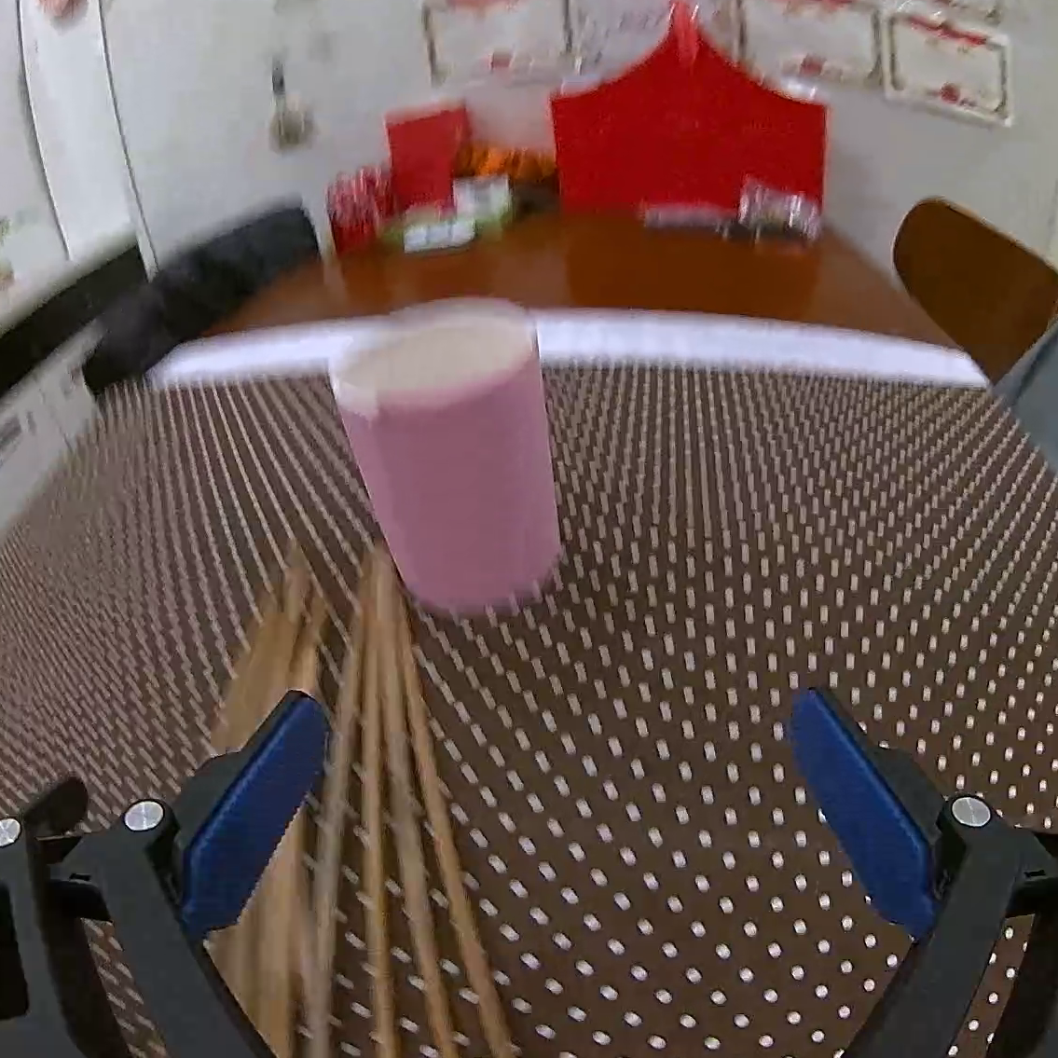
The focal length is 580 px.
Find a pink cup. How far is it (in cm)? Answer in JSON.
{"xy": [442, 400], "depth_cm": 18.7}
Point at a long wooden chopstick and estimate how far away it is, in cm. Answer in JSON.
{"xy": [494, 1023], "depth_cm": 13.5}
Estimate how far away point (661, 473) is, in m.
0.321
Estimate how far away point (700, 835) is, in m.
0.181
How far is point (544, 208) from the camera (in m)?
0.831
